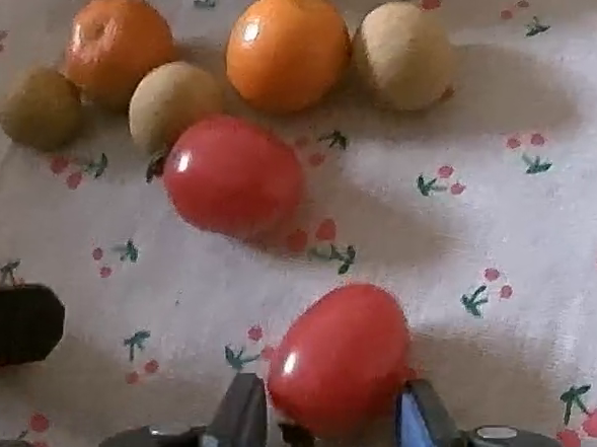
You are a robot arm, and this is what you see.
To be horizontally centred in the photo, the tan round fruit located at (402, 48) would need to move left.
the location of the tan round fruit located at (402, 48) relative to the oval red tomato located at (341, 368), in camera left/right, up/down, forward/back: 0.7 inches to the right, 2.9 inches up and 2.0 inches forward
